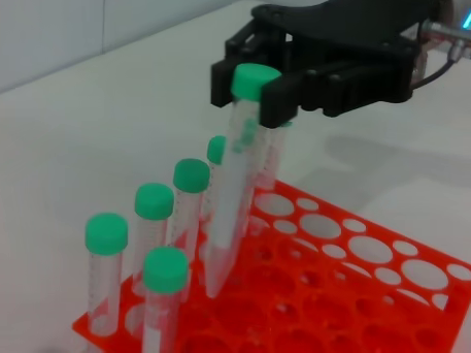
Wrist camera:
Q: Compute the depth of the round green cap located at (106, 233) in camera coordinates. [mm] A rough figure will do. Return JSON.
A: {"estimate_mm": 307}
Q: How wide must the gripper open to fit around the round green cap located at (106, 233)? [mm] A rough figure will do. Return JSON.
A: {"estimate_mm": 20}
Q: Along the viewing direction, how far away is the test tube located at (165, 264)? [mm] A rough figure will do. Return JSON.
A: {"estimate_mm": 293}
